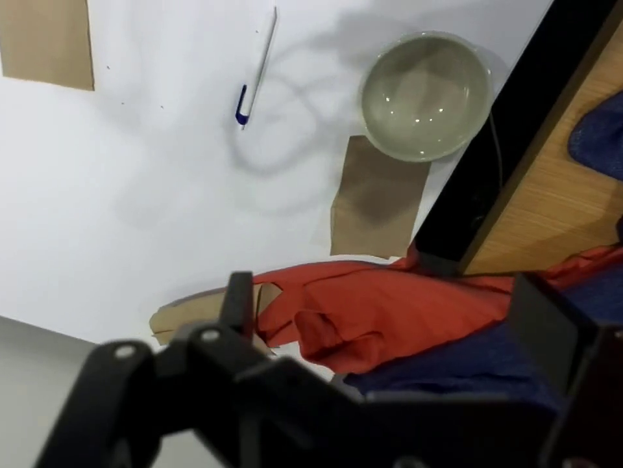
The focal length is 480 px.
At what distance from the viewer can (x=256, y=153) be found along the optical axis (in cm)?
58.1

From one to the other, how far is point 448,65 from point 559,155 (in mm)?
183

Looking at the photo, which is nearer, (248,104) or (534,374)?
(248,104)

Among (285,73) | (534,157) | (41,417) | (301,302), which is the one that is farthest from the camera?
(41,417)

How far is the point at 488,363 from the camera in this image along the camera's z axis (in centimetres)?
62.2

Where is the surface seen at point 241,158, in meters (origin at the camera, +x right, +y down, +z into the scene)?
(-0.087, -0.094, 0.585)

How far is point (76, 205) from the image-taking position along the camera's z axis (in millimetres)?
639

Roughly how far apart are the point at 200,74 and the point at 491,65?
0.316m

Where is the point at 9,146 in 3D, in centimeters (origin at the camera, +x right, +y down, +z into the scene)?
(-38.5, -11.1, 59.0)

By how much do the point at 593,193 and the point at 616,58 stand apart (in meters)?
0.159

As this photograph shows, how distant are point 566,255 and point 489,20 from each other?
0.331 meters

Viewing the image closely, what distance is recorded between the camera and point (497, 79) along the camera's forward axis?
528 millimetres

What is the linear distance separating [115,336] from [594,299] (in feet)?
2.289

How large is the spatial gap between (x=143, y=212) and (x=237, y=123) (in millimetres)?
191

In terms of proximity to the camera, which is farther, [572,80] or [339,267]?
[339,267]

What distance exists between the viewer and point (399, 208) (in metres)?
0.616

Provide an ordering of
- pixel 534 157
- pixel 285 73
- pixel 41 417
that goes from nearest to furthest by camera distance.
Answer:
pixel 285 73, pixel 534 157, pixel 41 417

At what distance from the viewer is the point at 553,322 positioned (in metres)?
0.136

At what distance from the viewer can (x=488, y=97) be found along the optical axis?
1.555 feet

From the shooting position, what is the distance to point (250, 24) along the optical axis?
49.8 cm

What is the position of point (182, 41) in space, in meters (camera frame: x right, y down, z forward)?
(-0.140, -0.207, 0.510)

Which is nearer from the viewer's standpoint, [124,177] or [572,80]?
[572,80]

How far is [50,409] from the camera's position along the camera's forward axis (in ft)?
2.473
